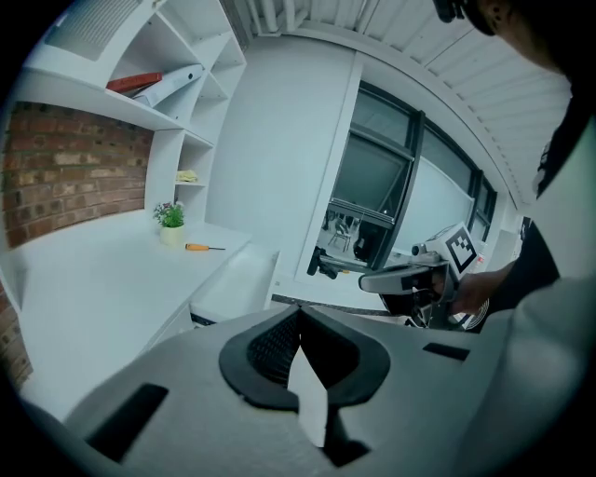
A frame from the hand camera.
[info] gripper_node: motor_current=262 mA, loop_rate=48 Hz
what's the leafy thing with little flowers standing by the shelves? a small potted plant
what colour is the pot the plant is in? the pot is a pale yellow-green.
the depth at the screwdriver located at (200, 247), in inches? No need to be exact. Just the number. 20
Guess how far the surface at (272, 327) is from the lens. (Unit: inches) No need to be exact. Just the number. 3
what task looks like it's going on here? someone seems to be using hand-held grippers around a white desk, maybe to tidy something away, though the exact task isn't clear.
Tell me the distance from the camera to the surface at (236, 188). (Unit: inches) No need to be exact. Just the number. 42
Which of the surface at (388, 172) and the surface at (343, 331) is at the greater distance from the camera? surface at (388, 172)
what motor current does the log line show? 262 mA
